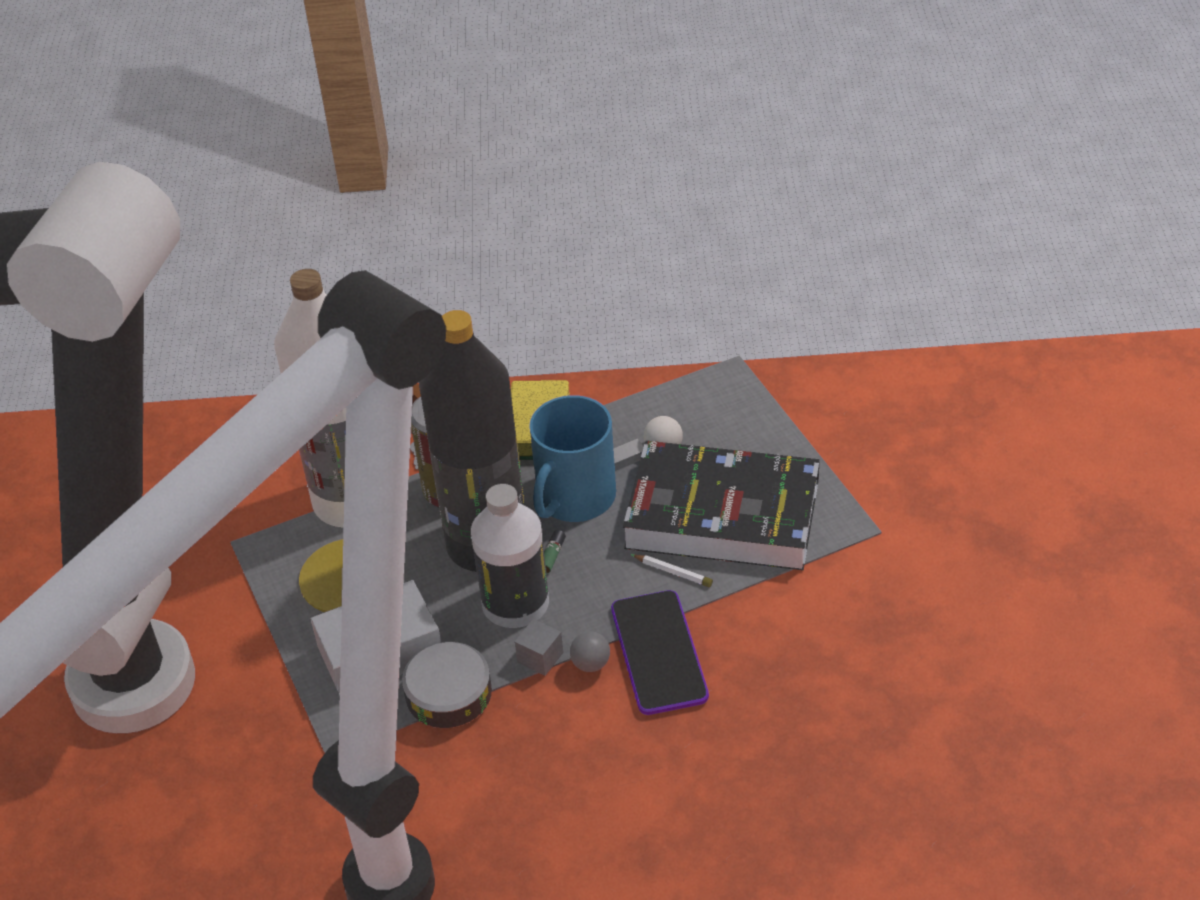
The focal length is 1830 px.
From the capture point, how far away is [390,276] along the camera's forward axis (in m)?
3.520

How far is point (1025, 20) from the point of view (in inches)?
158.64

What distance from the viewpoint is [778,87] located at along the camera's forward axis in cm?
389.8

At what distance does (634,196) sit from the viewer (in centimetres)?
365.7

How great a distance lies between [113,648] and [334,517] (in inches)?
12.94

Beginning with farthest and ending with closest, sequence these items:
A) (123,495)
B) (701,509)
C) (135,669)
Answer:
(701,509) > (135,669) > (123,495)

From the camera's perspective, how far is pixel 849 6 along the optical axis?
410.6 centimetres

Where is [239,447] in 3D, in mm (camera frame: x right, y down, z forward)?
(-242, -2, 1229)

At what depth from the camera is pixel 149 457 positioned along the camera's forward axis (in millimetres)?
2060

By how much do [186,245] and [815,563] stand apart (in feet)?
6.822

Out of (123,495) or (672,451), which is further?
(672,451)

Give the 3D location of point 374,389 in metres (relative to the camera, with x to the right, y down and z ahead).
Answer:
(-0.157, -0.042, 1.276)

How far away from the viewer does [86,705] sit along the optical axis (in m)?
1.773

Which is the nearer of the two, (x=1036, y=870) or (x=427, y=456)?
(x=1036, y=870)

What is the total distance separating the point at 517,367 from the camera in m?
3.319

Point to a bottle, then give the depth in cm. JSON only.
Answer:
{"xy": [509, 560], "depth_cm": 178.1}

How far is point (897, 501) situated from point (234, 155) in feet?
7.428

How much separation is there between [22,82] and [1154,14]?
8.223 feet

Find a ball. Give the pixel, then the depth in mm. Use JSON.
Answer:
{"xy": [589, 651], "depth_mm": 1783}
